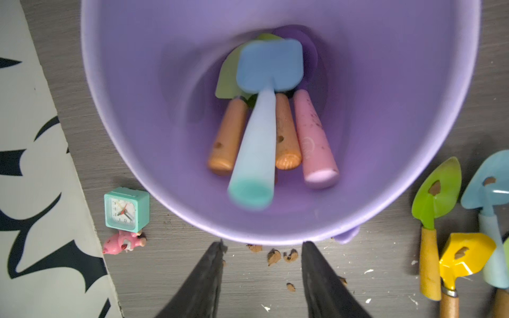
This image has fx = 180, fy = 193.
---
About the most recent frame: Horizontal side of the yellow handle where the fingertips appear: left
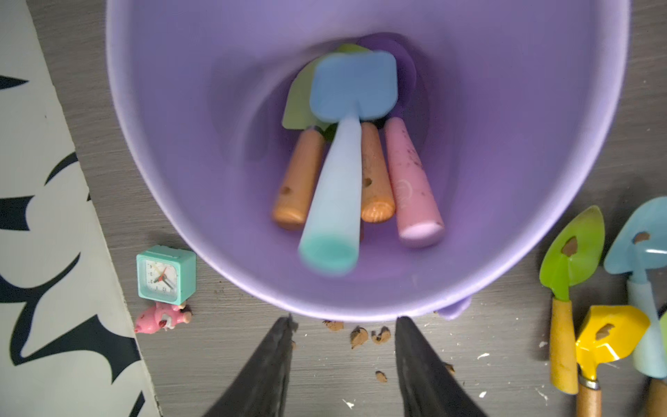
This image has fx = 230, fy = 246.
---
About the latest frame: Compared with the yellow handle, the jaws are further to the left in the image.
